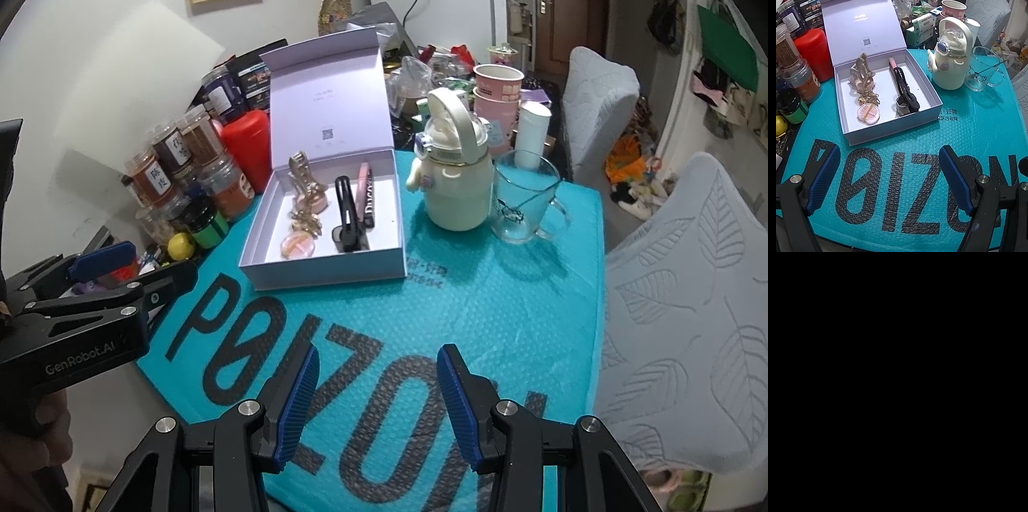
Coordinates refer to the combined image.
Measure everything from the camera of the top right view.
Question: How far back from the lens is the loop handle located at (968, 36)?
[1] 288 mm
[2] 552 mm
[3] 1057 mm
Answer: 1

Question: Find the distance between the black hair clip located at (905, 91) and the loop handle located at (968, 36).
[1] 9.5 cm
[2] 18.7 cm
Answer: 2

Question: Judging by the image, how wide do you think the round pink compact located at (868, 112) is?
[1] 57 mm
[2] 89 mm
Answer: 1

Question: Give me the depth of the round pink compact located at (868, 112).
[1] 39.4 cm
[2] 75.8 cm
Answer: 1

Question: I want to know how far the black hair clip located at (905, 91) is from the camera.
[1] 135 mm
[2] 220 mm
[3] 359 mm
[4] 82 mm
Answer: 3

